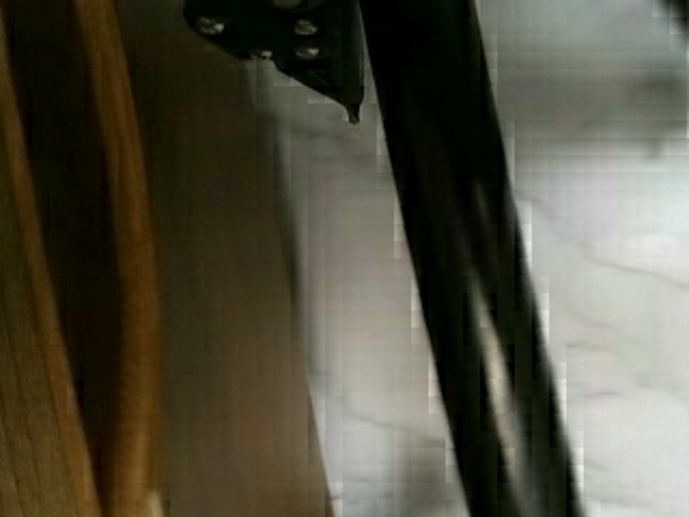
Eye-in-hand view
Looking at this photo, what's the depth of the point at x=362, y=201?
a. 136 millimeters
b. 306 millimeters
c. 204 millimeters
c. 204 millimeters
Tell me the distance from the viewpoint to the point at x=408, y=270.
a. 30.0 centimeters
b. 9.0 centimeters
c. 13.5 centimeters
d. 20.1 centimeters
d. 20.1 centimeters
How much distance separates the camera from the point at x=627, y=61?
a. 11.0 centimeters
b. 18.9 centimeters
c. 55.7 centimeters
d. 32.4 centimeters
b. 18.9 centimeters
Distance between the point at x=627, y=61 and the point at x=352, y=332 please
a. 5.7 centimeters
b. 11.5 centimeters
b. 11.5 centimeters
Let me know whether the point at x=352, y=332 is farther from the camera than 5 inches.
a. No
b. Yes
b. Yes
